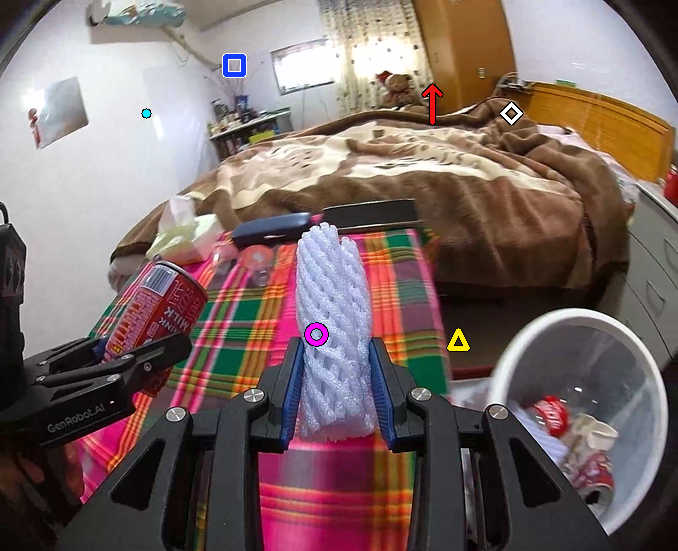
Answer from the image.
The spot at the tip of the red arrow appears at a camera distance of 1.8 meters.
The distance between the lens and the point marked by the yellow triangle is 0.6 meters.
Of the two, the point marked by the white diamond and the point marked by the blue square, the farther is the point marked by the blue square.
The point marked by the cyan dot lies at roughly 1.2 meters from the camera.
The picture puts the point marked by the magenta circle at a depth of 0.1 meters.
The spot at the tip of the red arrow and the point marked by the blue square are 2.0 meters apart.
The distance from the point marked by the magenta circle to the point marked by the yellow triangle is 0.6 meters.
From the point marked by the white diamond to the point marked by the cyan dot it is 2.4 meters.
